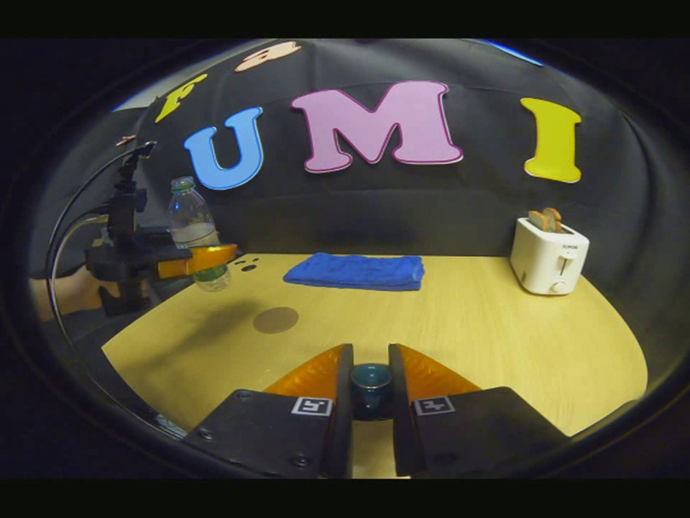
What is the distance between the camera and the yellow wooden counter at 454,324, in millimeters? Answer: 348 mm
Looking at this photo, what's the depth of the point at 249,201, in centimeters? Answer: 65.0 cm
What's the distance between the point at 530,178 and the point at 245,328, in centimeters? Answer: 77.6 cm
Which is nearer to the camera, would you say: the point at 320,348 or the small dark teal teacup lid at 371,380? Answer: the small dark teal teacup lid at 371,380
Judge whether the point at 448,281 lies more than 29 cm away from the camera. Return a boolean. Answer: true
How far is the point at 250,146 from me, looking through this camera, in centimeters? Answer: 53.6 cm
